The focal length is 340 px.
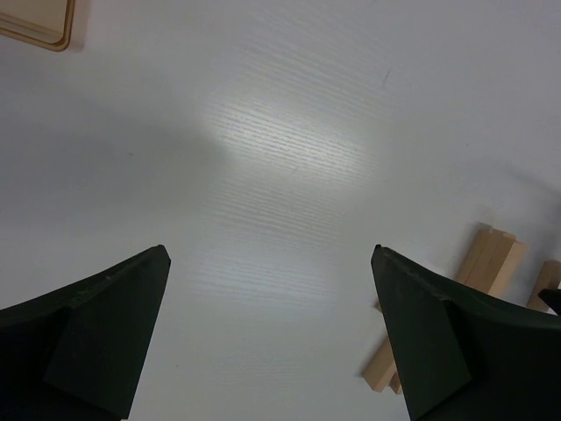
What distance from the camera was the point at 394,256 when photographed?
0.409 feet

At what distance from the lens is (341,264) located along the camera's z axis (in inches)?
13.33

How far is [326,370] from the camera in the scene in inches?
14.98

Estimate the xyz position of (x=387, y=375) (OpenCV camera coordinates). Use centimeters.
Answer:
(11.7, 18.7, 38.7)

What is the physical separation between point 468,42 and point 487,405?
0.329 m

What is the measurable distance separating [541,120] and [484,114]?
0.087 metres

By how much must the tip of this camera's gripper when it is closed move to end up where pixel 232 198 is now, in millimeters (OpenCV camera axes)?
(-34, -28, 127)

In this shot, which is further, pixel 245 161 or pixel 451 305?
pixel 245 161

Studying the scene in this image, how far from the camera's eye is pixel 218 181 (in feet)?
0.879

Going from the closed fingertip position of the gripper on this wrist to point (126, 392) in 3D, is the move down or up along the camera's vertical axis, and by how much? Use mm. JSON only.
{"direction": "down", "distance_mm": 40}

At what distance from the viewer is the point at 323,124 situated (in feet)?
0.928

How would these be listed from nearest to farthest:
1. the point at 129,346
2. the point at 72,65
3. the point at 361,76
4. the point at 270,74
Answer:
the point at 129,346, the point at 72,65, the point at 270,74, the point at 361,76

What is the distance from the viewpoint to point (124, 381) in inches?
4.27

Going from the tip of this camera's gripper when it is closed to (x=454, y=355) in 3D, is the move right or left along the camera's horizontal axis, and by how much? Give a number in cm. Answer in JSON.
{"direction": "right", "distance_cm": 4.6}

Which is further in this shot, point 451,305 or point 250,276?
point 250,276

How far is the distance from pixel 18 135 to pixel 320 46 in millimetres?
215

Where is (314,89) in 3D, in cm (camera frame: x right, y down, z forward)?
(2.4, -9.6, 27.0)

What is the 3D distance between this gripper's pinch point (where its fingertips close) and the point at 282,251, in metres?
0.161

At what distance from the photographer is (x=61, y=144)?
0.223m

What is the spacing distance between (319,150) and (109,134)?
0.159 meters

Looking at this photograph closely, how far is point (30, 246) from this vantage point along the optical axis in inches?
9.32

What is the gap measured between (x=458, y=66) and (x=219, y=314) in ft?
1.025

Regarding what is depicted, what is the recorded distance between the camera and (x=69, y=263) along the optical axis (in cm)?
24.9

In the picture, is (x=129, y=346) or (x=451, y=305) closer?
(x=451, y=305)

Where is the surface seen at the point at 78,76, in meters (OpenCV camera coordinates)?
(-0.130, -0.085, 0.214)

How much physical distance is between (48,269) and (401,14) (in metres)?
0.334

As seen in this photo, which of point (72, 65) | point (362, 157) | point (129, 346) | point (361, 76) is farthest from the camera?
point (362, 157)
